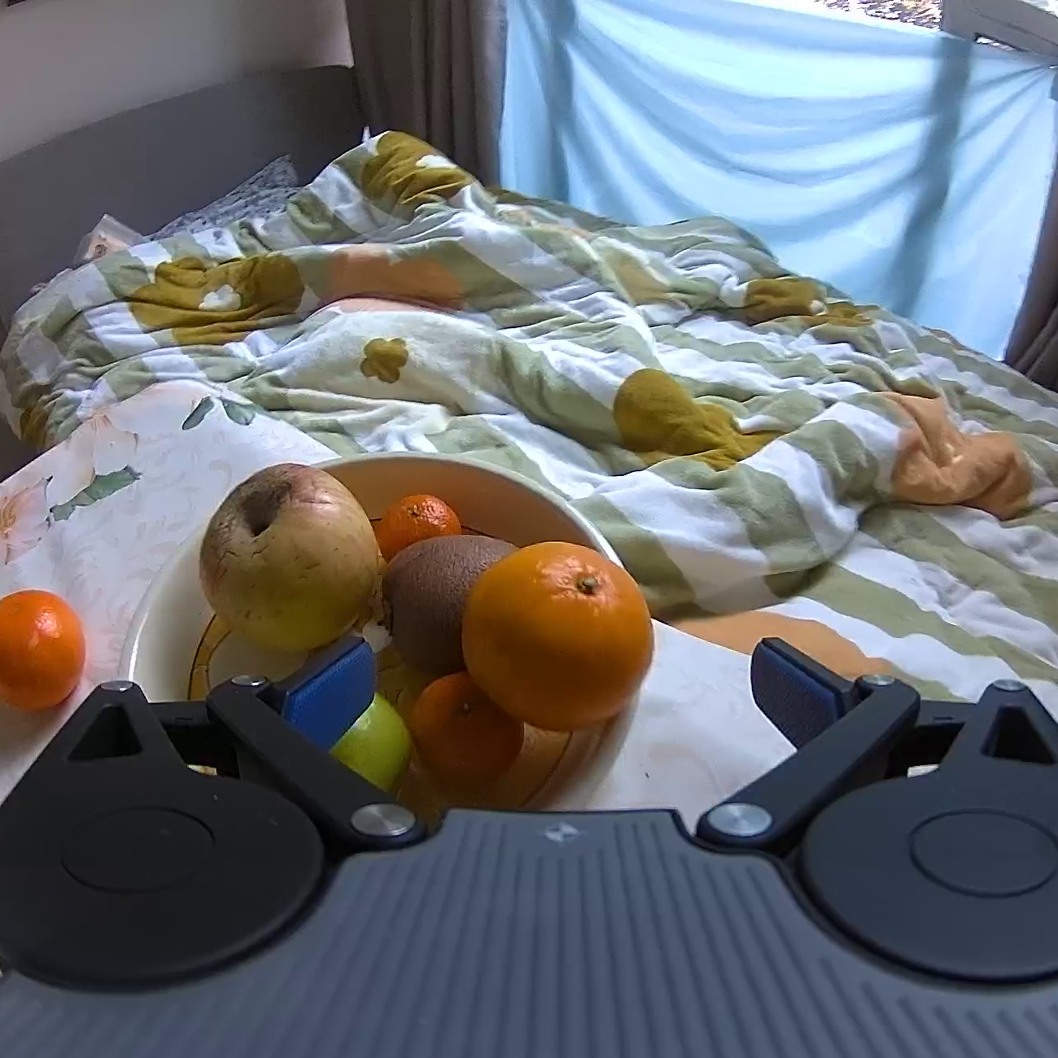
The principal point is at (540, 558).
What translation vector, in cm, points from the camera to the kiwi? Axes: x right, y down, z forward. (-4.4, 2.7, 20.5)
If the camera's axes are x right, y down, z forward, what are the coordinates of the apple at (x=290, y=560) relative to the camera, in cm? (-8.9, 2.0, 18.8)
